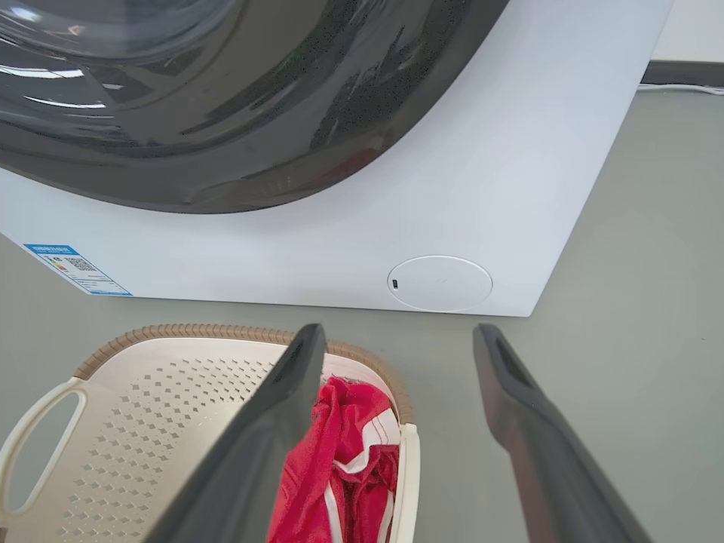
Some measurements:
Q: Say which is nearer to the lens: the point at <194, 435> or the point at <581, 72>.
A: The point at <581, 72>
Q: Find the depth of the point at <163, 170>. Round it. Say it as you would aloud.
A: Twenty-six centimetres
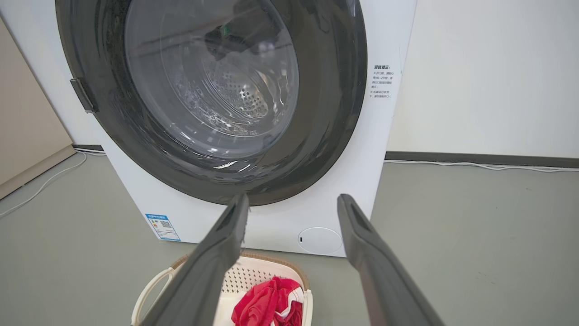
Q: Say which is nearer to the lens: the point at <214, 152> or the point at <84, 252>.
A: The point at <214, 152>
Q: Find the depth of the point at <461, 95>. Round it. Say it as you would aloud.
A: Seventy-five centimetres
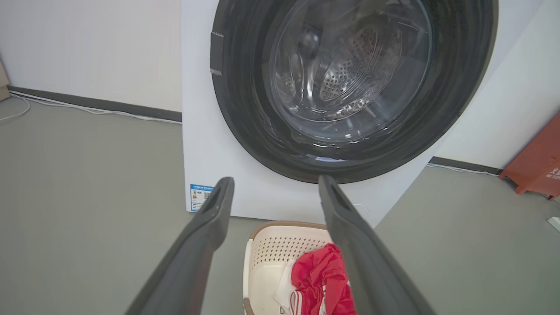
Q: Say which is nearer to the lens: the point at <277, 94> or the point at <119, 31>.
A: The point at <277, 94>
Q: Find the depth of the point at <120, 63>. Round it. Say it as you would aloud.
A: Eighty-four centimetres
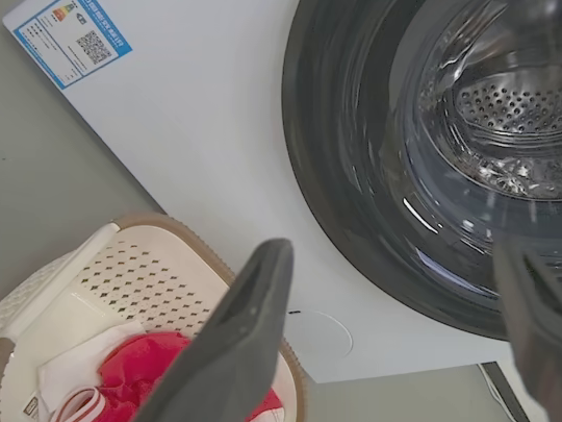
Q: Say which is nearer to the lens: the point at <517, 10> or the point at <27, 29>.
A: The point at <517, 10>
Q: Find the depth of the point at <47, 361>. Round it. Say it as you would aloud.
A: Fifty-two centimetres
